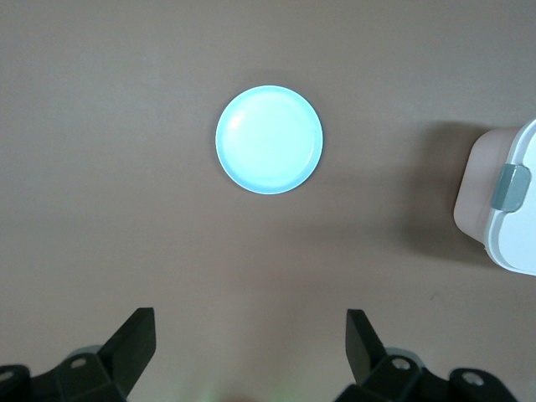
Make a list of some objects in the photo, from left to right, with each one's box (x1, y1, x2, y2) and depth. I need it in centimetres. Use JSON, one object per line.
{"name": "light blue round lid", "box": [216, 85, 322, 194], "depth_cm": 57.4}
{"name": "white plastic container", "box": [454, 119, 536, 276], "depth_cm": 45.8}

